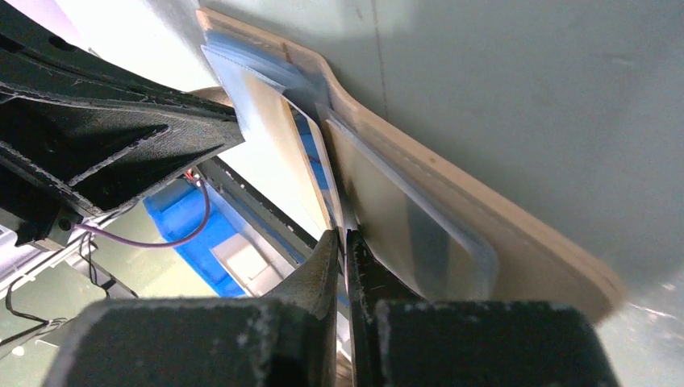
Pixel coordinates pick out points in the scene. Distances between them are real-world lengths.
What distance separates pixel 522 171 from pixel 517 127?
10mm

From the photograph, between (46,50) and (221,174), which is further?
(221,174)

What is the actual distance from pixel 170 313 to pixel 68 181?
15.6 cm

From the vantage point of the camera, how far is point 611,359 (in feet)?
0.287

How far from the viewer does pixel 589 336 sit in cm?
3.3

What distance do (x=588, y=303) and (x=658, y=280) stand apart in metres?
0.016

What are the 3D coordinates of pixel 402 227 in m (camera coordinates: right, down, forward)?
(0.019, 0.011, 0.114)

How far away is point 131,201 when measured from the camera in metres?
0.169

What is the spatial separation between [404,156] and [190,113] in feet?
0.356

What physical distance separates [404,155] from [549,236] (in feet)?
0.125

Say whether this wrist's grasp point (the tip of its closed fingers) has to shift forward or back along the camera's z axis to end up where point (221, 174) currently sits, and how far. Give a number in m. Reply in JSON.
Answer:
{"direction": "forward", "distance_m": 0.224}

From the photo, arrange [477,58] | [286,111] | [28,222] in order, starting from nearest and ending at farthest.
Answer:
1. [477,58]
2. [286,111]
3. [28,222]

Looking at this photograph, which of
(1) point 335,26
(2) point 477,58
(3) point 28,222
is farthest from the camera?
(3) point 28,222

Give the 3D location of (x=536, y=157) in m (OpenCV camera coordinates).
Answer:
(0.037, -0.007, 0.066)

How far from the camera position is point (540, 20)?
0.050 meters

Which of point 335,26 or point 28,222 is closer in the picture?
point 335,26

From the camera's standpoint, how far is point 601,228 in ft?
0.214

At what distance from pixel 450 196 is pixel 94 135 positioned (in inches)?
5.99

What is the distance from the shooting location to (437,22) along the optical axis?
6.3cm

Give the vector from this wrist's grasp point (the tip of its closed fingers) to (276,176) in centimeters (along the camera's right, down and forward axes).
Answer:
(-4.3, -2.9, 7.1)

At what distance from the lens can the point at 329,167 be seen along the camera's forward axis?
0.124 m

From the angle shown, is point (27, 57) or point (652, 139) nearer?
point (652, 139)

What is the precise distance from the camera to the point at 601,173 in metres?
0.058

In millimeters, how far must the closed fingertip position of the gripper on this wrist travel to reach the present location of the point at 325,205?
16

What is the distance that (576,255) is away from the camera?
7.3cm

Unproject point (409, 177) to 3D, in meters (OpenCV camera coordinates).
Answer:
(0.018, -0.005, 0.095)

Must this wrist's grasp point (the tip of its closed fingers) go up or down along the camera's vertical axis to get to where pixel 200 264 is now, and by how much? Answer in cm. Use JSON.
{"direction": "down", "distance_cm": 12.8}
